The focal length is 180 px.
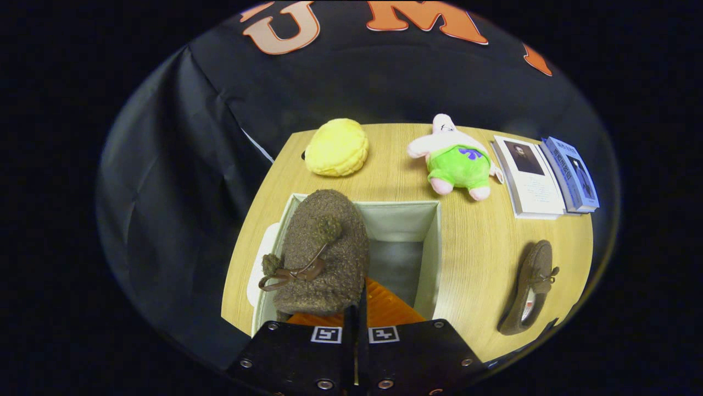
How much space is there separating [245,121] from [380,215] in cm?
88.7

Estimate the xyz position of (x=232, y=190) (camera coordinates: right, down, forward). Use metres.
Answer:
(-0.634, -0.090, 0.758)

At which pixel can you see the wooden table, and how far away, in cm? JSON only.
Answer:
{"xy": [483, 242], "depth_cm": 28.6}

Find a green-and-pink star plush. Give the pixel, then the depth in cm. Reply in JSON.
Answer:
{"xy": [456, 159], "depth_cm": 27.4}

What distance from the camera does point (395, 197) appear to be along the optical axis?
385mm

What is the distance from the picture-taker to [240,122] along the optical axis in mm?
681

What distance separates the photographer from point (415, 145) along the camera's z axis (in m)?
0.312

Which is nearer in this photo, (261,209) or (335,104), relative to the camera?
(261,209)

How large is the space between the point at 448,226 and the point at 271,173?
0.543 metres

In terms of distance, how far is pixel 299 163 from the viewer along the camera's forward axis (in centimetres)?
52.8

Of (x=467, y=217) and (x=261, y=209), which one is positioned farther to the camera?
(x=261, y=209)

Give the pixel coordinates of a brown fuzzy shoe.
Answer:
(324, 252)

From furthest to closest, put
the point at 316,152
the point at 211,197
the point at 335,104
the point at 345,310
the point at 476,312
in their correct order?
1. the point at 211,197
2. the point at 335,104
3. the point at 316,152
4. the point at 476,312
5. the point at 345,310

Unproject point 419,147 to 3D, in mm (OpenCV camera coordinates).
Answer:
(118, -124, 309)

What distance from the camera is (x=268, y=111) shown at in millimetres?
625

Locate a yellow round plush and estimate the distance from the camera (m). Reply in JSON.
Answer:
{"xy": [336, 147], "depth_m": 0.369}

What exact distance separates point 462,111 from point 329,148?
47.8 centimetres

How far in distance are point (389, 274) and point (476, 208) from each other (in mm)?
242

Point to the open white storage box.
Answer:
[434,258]

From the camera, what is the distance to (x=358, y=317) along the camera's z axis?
83 millimetres

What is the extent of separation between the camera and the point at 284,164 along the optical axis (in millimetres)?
545

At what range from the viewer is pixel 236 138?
0.690 metres
